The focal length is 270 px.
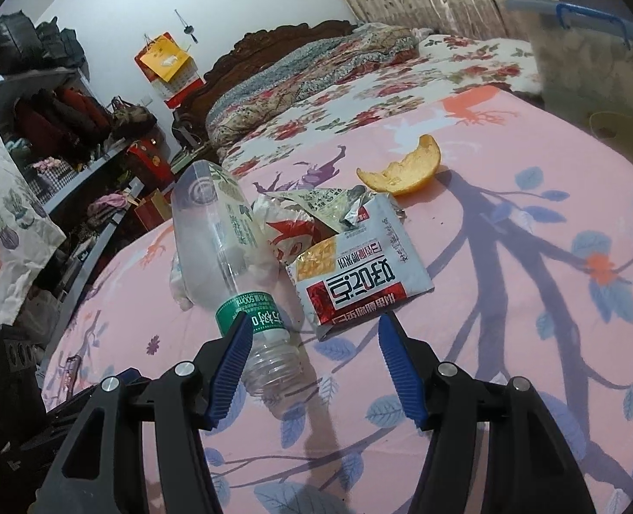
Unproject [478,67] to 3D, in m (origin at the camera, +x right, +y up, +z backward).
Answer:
(0.570, 0.664, -0.625)

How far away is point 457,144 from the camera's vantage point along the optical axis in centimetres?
26.6

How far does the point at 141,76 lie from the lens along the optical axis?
4.970 feet

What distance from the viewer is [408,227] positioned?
208 millimetres

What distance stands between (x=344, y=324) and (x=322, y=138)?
61.6cm

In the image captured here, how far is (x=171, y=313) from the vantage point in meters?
0.274

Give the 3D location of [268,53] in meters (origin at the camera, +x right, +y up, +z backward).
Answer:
(-0.398, 1.686, -1.713)

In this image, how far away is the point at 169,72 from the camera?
1.551 meters

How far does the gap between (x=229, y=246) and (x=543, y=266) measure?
0.209 m

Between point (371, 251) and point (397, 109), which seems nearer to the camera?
point (371, 251)

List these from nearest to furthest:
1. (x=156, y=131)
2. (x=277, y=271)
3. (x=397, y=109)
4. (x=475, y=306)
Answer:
(x=475, y=306)
(x=277, y=271)
(x=397, y=109)
(x=156, y=131)

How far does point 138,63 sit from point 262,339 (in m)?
2.605

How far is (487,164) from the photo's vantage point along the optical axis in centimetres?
21.7

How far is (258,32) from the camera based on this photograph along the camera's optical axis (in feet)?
5.194

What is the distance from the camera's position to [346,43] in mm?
1434

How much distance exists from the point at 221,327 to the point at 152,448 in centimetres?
15.0

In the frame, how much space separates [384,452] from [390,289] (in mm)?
98

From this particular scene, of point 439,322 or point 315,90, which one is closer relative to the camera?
point 439,322

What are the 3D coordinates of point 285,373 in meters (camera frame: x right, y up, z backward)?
(-0.017, -0.063, -0.134)

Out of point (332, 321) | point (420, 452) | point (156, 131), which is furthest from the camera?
point (156, 131)

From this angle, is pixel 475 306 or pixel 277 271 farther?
pixel 277 271

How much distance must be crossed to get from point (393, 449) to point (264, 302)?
11.2cm

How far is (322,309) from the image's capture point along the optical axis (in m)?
0.168
